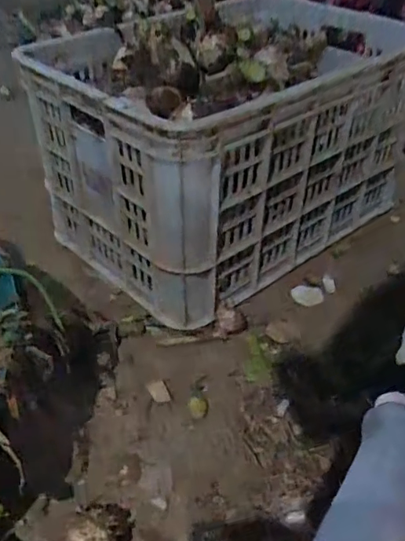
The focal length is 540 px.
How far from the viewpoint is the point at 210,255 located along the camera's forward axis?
2.118ft

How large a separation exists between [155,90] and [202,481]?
445 millimetres

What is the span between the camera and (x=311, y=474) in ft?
1.74

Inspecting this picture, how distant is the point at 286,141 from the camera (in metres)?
0.64

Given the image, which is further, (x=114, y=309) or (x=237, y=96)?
(x=114, y=309)

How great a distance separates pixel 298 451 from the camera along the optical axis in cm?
55.2

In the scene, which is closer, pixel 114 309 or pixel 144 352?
pixel 144 352

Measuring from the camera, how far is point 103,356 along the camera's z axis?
2.166 feet

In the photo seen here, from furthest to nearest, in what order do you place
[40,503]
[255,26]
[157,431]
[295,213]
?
[255,26] > [295,213] > [157,431] > [40,503]

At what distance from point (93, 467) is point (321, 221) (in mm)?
468

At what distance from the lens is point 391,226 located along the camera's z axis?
882mm

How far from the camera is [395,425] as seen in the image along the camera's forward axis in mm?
296

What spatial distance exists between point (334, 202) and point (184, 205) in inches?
11.73

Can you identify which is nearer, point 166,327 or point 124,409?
point 124,409

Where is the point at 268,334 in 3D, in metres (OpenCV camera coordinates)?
(0.087, 0.083, 0.698)

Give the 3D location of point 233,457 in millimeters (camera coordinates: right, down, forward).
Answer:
(33, 199, 562)

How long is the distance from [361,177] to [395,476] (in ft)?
1.98

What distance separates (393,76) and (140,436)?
1.843 feet

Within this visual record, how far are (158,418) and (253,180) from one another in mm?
294

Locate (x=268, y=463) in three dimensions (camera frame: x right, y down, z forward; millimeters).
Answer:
(69, 201, 550)

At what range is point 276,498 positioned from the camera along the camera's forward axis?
521mm

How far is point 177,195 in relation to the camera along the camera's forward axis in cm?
57.8

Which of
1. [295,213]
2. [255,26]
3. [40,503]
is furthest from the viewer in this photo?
[255,26]
